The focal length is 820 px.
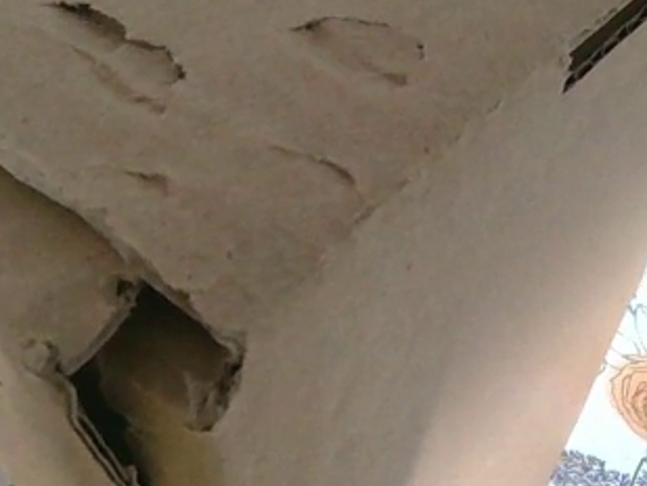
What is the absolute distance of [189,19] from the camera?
0.280 feet

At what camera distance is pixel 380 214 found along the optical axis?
0.234 ft

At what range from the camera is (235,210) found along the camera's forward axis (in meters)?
0.069

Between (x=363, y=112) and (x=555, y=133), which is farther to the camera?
(x=555, y=133)

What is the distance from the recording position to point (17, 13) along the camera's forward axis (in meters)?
0.084

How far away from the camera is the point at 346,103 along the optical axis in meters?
0.079

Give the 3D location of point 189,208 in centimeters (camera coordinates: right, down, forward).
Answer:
(-1.1, -0.3, 6.9)

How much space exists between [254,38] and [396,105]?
0.055 feet

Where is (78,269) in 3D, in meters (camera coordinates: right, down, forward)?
(-0.021, 0.002, 0.069)

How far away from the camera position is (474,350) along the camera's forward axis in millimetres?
118

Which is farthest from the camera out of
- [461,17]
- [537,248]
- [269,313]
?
[537,248]

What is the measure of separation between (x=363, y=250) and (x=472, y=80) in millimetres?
23

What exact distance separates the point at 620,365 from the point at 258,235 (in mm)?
218

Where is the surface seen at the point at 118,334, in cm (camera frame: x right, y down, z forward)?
(-1.7, 0.8, 6.9)

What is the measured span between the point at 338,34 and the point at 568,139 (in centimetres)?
3.7

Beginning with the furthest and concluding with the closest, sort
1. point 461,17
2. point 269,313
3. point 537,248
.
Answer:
point 537,248 → point 461,17 → point 269,313

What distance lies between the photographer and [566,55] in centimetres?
8.8

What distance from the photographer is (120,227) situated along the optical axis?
67mm

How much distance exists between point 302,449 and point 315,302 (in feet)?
0.067

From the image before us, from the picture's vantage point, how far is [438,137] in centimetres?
7.6

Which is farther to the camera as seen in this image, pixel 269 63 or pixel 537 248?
pixel 537 248

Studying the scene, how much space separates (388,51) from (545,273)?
0.197 ft

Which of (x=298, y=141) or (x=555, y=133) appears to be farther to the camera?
(x=555, y=133)
